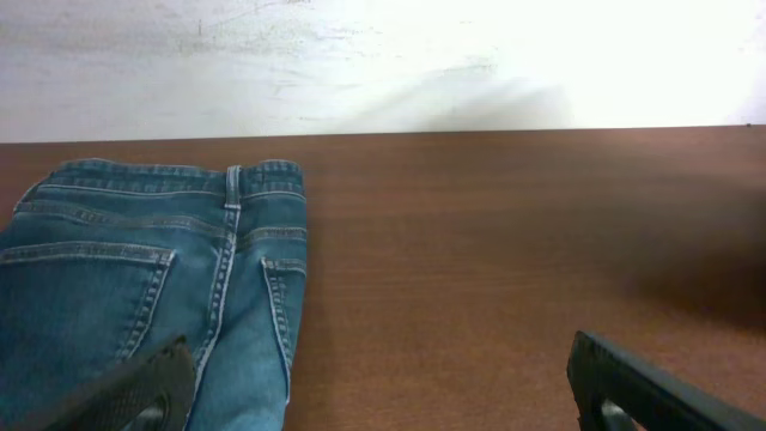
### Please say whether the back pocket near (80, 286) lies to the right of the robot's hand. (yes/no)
No.

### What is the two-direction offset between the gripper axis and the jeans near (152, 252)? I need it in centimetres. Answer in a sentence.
It's 18.2 centimetres to the left and 8.6 centimetres down in the gripper's frame.

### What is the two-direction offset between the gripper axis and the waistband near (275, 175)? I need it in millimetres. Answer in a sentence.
The gripper should go 109 millimetres to the left and 62 millimetres down.

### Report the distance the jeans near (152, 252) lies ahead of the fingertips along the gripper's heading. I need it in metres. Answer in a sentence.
For the fingertips to be even with the jeans near (152, 252), the arm must advance 0.189 metres.

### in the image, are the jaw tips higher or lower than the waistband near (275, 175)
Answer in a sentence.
The jaw tips are lower in the image.

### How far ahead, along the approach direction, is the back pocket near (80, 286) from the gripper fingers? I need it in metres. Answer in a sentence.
In the pointing direction, the distance still to close between the jaws and the back pocket near (80, 286) is 0.161 metres.

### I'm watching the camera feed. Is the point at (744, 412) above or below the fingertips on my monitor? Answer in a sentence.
The point at (744, 412) appears below the fingertips in the photo.

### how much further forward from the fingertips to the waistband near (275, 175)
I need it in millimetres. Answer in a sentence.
Only counting the approach direction, the waistband near (275, 175) is forward of the fingertip plane by 297 millimetres.

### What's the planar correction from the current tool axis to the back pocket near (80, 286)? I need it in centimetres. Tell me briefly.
You'd move 22.4 centimetres to the left and 9.9 centimetres down.

